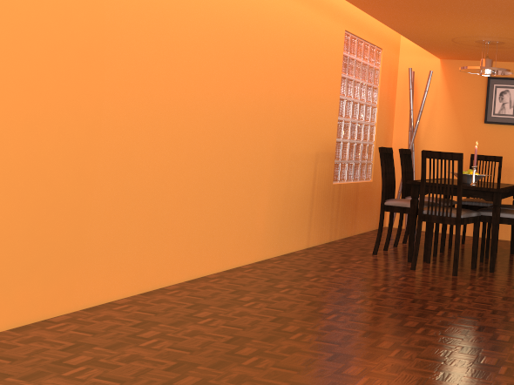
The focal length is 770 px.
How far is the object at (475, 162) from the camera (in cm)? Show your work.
Endpoints: (477, 142), (474, 182)
True size ≈ 32.0 cm
Apparent size = √((477 - 474)² + (182 - 142)²) = 40 px
Depth = focal length · true size / apparent size = 770 · 32.0 / 40 = 616.0 cm
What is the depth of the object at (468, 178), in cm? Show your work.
Endpoints: (451, 175), (486, 179)
True size ≈ 26.9 cm
Apparent size = √((486 - 451)² + (179 - 175)²) = 35 px
Depth = focal length · true size / apparent size = 770 · 26.9 / 35 = 591.8 cm
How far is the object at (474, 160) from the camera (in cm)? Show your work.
Endpoints: (475, 141), (473, 184)
True size ≈ 31.4 cm
Apparent size = √((475 - 473)² + (184 - 141)²) = 43 px
Depth = focal length · true size / apparent size = 770 · 31.4 / 43 = 562.3 cm
